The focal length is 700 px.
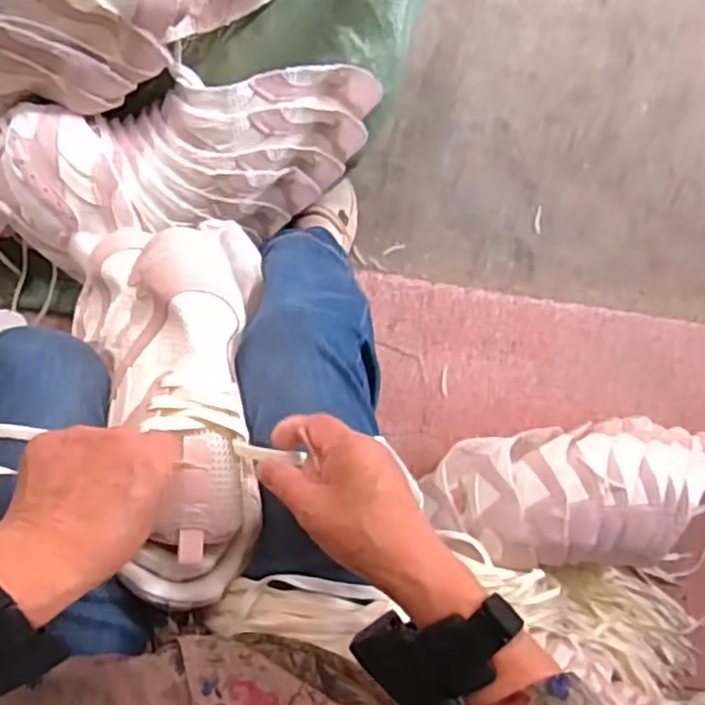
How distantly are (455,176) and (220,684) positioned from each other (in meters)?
0.854

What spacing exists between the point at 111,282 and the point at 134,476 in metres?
0.250

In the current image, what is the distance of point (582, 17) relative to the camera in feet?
3.872

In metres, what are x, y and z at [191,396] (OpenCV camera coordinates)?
(-0.105, 0.031, 0.439)

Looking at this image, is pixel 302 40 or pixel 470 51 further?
pixel 470 51

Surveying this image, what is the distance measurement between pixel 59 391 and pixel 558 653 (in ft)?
2.341

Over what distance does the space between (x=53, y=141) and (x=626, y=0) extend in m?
0.921

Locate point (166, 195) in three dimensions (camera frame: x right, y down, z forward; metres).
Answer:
(-0.192, -0.151, 0.716)

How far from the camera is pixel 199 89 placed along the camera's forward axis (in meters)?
0.710

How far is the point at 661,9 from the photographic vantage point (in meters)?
1.213

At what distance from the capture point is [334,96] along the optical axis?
0.746 metres

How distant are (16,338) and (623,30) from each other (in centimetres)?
106.6

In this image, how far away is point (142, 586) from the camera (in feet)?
1.388

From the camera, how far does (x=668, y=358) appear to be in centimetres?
106.7

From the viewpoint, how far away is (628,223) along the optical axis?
3.680 feet

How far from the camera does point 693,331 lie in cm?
108.1

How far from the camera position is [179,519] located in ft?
1.392

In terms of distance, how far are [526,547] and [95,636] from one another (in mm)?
544

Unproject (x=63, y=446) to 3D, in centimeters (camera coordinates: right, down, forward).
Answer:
(-15.1, 5.0, 34.3)
